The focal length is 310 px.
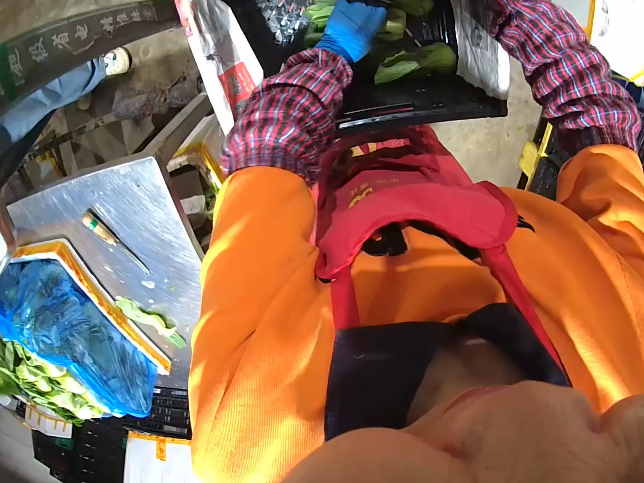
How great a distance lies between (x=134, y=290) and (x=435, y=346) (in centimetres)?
70.6

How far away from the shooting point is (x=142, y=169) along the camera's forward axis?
0.41 m

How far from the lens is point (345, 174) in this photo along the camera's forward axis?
486 millimetres

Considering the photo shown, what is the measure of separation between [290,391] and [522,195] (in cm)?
26.9

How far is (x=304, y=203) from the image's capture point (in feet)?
0.85

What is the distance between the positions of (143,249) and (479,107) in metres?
0.64

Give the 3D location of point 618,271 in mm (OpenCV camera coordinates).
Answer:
(211, 21, 138)

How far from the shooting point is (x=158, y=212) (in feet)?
1.56

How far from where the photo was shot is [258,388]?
145 mm

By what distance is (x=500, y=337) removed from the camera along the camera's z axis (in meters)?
0.16

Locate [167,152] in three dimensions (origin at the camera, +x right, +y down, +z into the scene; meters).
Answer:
(-0.257, -0.147, 0.440)

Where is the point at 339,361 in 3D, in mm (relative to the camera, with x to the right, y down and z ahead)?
(10, 69, 165)

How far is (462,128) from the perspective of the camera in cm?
120.4

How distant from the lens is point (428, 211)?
0.844 feet

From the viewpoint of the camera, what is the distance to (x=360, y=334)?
0.17 meters
